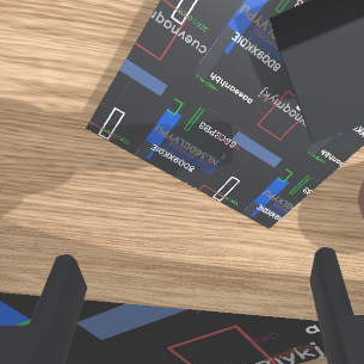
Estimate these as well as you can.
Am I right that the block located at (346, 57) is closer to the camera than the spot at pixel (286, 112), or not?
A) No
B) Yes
B)
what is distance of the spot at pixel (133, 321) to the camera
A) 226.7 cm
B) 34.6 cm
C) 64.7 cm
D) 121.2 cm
B)
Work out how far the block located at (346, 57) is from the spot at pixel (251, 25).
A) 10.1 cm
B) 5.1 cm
B)
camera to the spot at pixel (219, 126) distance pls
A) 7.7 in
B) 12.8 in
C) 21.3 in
A)
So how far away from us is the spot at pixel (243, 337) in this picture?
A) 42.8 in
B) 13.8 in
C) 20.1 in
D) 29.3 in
B)
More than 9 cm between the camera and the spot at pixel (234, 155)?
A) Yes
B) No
A)
